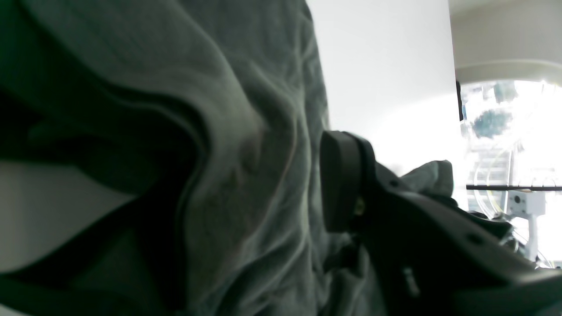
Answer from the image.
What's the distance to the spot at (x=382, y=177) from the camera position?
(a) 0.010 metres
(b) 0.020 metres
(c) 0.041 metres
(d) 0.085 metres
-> d
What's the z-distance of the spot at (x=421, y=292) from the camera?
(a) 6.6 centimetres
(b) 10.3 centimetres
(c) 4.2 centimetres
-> a
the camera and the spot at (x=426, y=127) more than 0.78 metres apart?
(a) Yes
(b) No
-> b
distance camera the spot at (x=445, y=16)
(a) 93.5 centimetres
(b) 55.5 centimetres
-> b
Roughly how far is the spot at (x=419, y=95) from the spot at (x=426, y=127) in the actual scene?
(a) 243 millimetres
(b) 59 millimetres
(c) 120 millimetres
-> b
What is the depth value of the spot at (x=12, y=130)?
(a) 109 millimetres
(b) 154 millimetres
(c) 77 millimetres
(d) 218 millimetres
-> c
